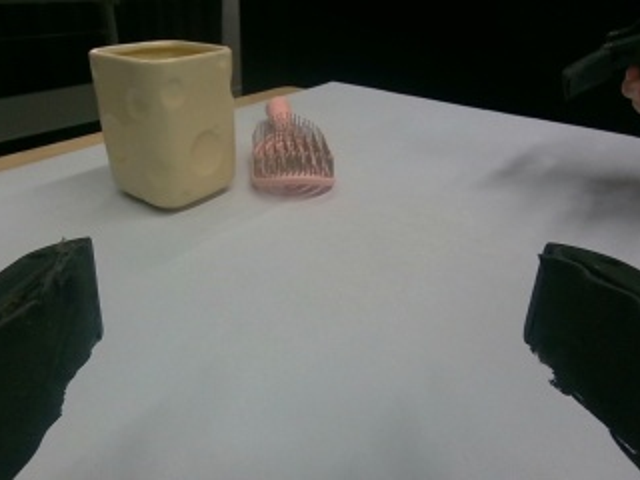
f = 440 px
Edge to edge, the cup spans 4 in.
